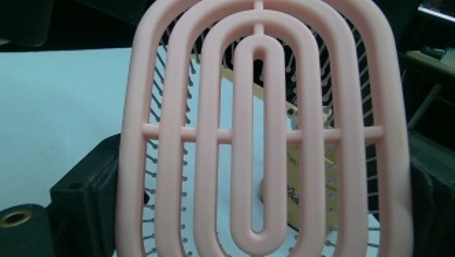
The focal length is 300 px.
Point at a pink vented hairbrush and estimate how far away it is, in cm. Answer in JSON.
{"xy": [291, 29], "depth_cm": 8.0}
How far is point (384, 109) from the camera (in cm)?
6.9
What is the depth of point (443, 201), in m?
0.06
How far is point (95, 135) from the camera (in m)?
0.30
